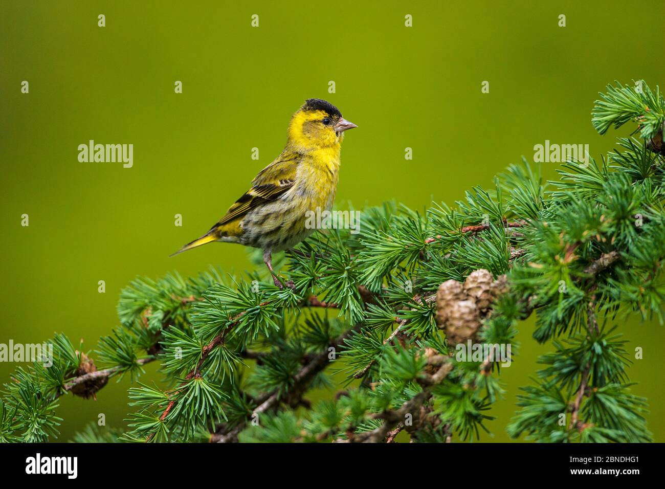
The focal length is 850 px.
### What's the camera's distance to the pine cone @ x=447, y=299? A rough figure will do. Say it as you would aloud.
four hundred forty-nine millimetres

